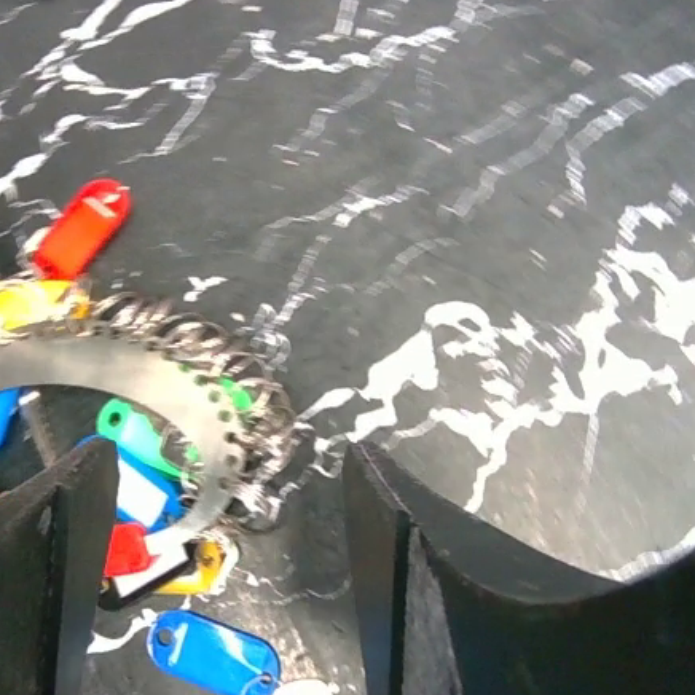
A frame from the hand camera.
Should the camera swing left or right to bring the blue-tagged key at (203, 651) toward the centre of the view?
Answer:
left
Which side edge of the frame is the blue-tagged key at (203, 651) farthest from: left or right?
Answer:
right
